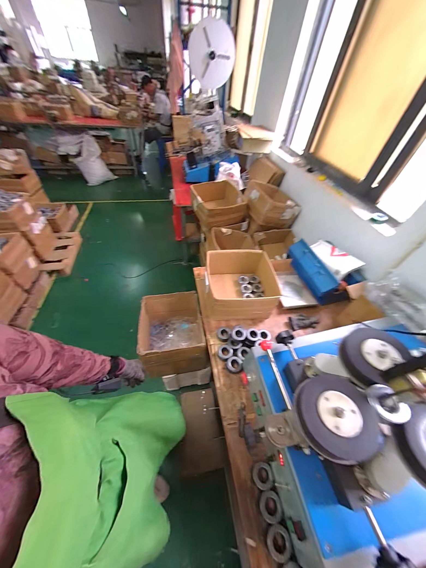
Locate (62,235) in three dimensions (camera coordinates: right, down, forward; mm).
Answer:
(-1589, -510, 2052)

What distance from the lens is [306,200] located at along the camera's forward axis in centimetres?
139.9

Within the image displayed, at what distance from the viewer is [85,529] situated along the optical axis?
9.99 inches

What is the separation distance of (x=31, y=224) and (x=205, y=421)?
6.605 feet

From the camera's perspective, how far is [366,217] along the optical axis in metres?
0.989

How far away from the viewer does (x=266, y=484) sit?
570 mm

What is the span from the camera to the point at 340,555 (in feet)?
1.301

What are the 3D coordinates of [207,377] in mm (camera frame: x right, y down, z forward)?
(-35, 590, 1231)

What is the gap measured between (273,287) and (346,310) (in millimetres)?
363

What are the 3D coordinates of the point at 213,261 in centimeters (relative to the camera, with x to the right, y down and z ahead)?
(0.2, -12.7, 108.4)

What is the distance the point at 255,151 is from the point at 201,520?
247.6cm

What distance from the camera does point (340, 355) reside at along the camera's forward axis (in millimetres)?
494

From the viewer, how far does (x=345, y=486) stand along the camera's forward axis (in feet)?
1.367

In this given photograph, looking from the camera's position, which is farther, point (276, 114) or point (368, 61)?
point (276, 114)

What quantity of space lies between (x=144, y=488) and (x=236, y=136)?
269.8cm

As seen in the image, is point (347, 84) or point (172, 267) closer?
point (347, 84)

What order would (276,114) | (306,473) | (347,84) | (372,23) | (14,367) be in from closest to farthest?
(14,367)
(306,473)
(372,23)
(347,84)
(276,114)

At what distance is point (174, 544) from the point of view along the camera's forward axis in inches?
35.23

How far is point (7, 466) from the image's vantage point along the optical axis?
0.184 metres

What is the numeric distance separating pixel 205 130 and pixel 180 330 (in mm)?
1758

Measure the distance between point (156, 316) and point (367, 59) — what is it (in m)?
1.808

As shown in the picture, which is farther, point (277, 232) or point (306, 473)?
point (277, 232)

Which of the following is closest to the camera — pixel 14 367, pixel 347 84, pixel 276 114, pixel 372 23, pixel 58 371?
pixel 14 367
